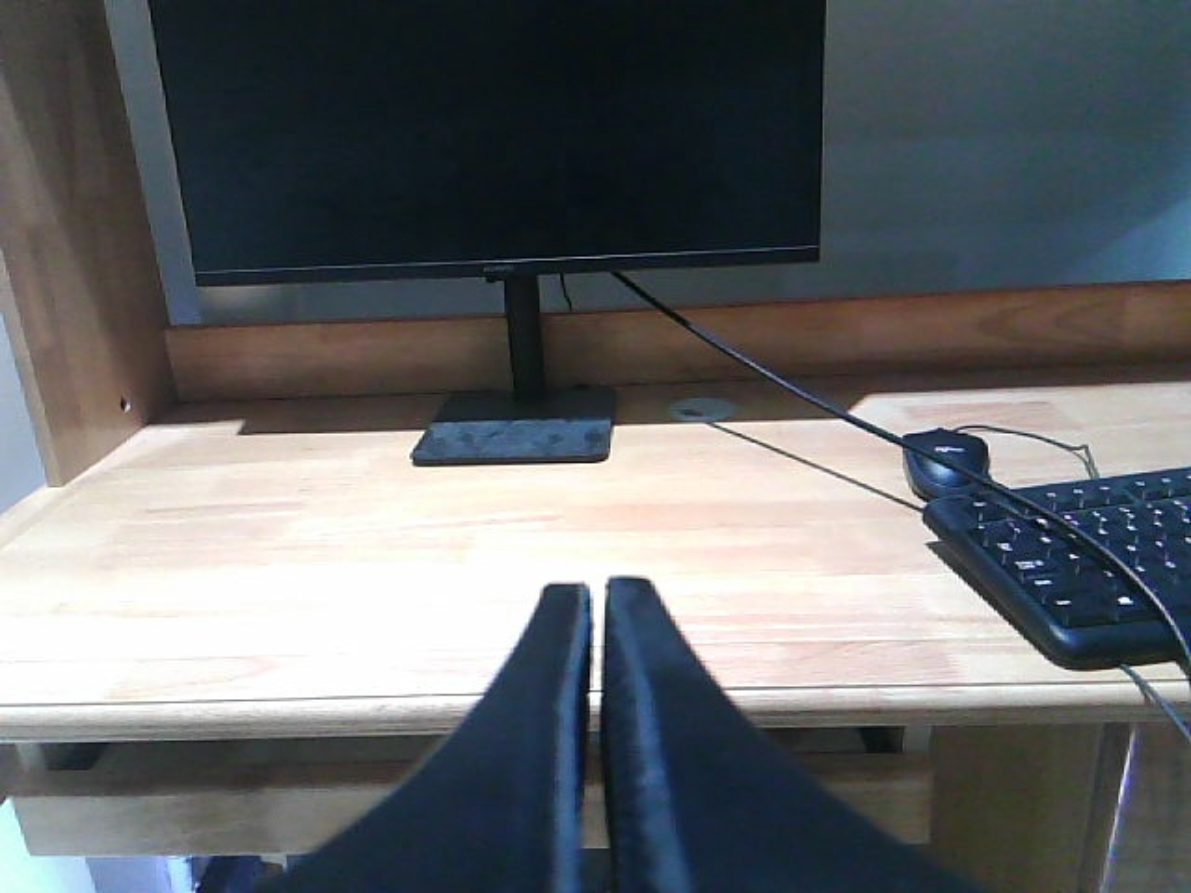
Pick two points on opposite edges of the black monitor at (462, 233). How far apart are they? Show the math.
Physical size: about 52.5 cm
Opposite edges: (188, 233), (819, 233)
Size in the image = 819 - 188 = 631 px
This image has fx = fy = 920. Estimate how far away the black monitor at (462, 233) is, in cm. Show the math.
Distance from the camera = focal length * physical size / size in the image = 920 * 52.5 / 631 = 76.5 cm
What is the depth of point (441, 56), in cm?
73.5
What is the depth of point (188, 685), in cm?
52.0
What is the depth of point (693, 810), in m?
0.069
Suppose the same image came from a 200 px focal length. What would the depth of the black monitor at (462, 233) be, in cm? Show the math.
Distance from the camera = focal length * physical size / size in the image = 200 * 52.5 / 631 = 16.6 cm
